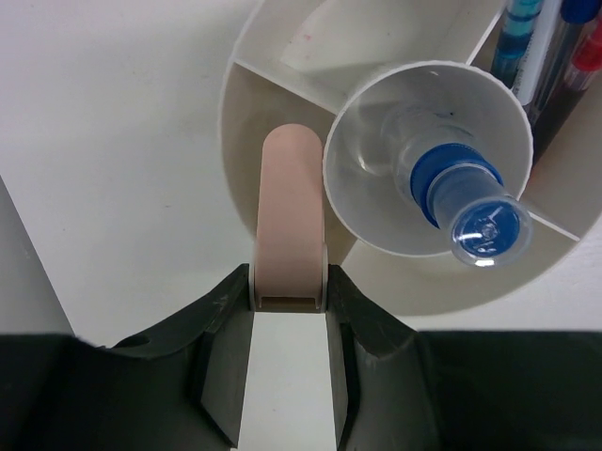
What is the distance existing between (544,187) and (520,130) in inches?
2.91

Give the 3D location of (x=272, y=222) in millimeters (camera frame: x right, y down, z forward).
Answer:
(-12, -3, 138)

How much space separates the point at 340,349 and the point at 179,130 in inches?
7.72

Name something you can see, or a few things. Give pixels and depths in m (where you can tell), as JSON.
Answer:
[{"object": "round white divided tub", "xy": [240, 150], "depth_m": 0.154}, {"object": "clear blue-capped bottle", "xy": [461, 202]}, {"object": "long pink round-ended eraser", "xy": [290, 188], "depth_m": 0.141}]

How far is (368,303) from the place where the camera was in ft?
0.324

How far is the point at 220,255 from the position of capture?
27.5 centimetres

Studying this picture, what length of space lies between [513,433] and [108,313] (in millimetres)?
350

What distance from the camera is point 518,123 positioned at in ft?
0.339

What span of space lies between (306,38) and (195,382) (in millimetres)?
192

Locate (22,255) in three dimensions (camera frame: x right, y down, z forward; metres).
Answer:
(-0.274, 0.024, 0.354)

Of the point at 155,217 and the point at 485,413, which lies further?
the point at 155,217

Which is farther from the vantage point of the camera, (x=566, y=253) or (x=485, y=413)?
(x=566, y=253)

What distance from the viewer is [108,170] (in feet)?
0.854

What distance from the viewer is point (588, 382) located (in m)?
0.032

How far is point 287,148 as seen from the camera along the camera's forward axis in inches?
5.74

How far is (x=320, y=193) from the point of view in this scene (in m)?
0.140

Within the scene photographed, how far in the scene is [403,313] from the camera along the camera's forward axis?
165 millimetres

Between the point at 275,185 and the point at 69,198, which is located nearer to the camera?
the point at 275,185
